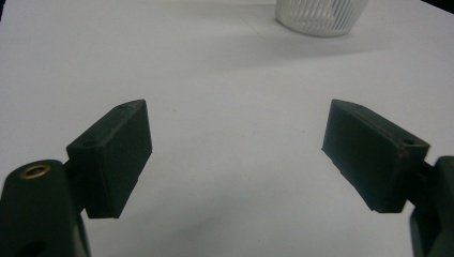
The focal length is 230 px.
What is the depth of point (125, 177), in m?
0.081
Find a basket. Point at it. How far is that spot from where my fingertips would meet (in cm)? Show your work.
Where the fingertips would meet: pixel (237, 118), depth ≈ 10.8 cm
Basket: pixel (320, 16), depth ≈ 30.7 cm
Forward = object depth - fingertip depth = 30.7 - 10.8 = 19.9 cm
Right of the fingertips ≈ 11.9 cm
Down from the fingertips ≈ -14.4 cm
Straight-line distance = √(forward² + right² + down²) = √(19.9² + 11.9² + (-14.4)²) = 27.3 cm
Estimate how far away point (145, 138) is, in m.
0.098
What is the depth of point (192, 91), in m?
0.203
